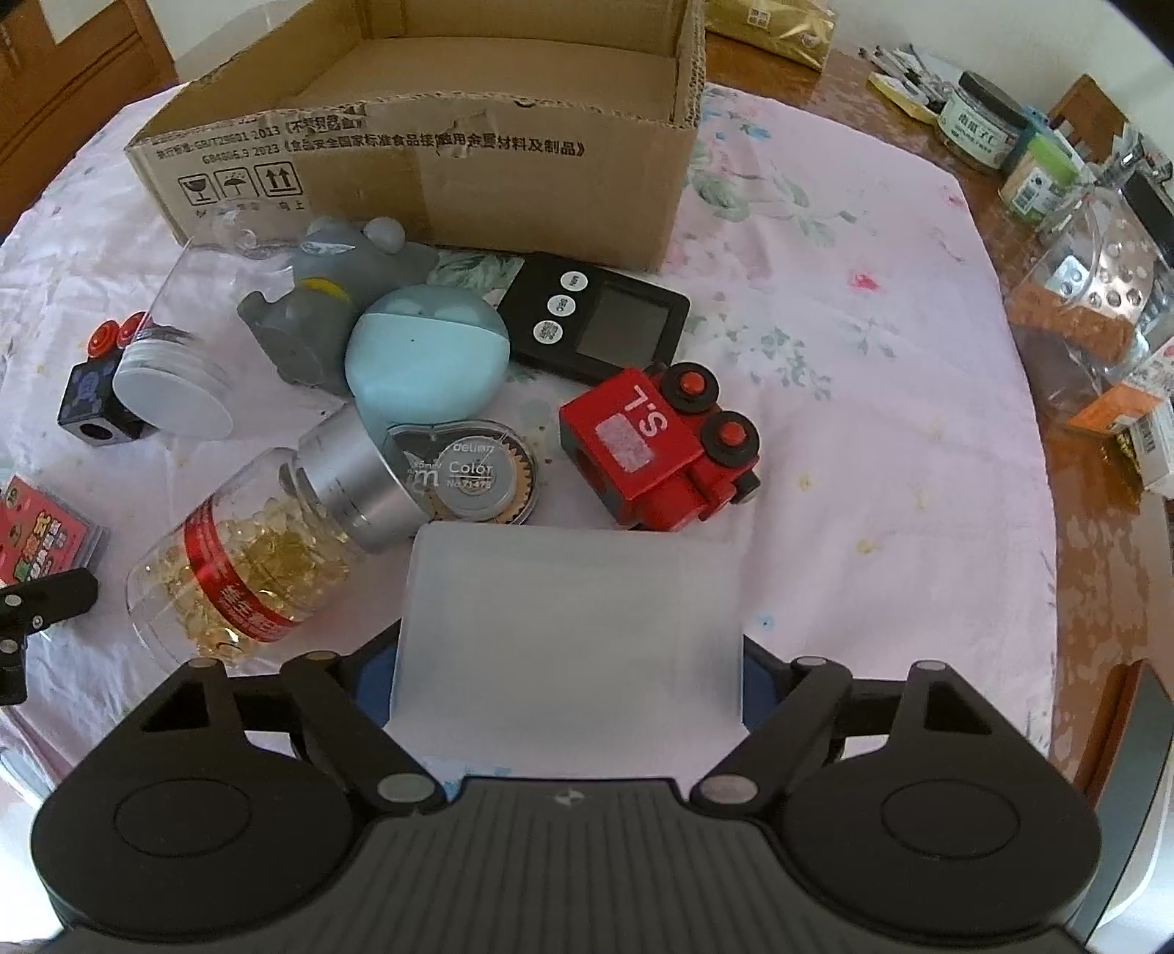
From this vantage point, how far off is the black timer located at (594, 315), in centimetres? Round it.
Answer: 20 cm from the camera.
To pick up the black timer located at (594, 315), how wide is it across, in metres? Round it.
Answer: 0.07 m wide.
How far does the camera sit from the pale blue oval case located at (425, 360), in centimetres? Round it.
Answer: Estimated at 17 cm.
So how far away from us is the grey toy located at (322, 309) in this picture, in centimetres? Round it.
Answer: Approximately 16 cm.
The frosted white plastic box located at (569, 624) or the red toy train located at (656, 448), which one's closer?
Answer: The frosted white plastic box, it seems.
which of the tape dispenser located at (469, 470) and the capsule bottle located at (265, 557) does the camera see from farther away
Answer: The tape dispenser sits farther back.
